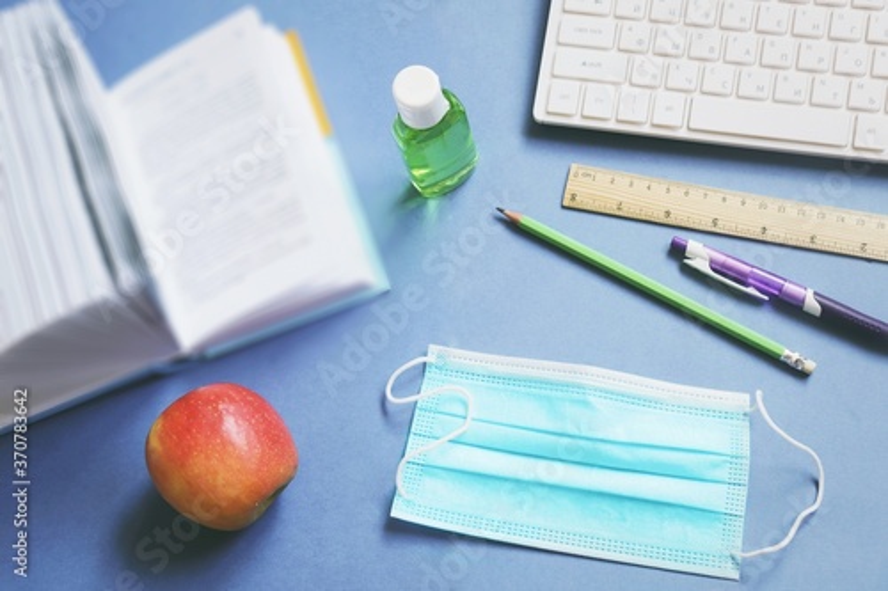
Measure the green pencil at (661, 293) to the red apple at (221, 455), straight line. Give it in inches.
9.3 in
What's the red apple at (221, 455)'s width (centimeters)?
7.1 cm
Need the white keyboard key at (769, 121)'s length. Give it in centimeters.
8.2 cm
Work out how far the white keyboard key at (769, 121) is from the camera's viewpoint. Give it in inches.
29.5 in
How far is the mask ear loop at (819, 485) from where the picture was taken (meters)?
0.724 m
